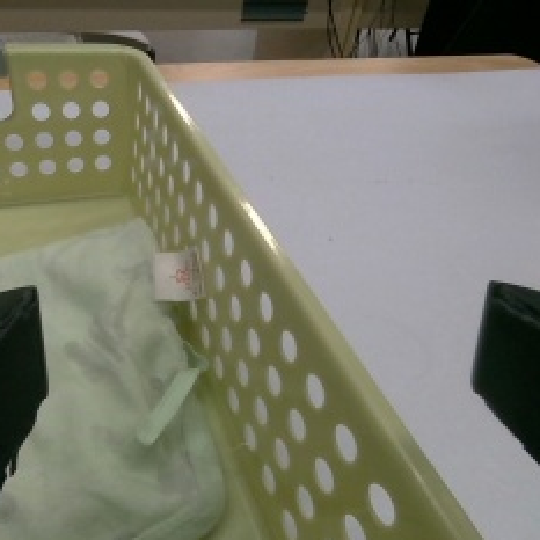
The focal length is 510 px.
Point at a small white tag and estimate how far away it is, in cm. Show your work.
Location: (177, 274)
Endpoints: (177, 251), (177, 300)
Apparent size = 300 - 251 = 49 px
Actual size ≈ 2.0 cm
Depth = focal length * actual size / apparent size = 510 * 2.0 / 49 = 20.8 cm
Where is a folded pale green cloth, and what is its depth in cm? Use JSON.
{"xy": [98, 383], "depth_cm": 17.8}
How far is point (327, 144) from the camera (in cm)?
37.3
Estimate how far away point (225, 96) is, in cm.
41.7
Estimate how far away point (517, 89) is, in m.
0.506
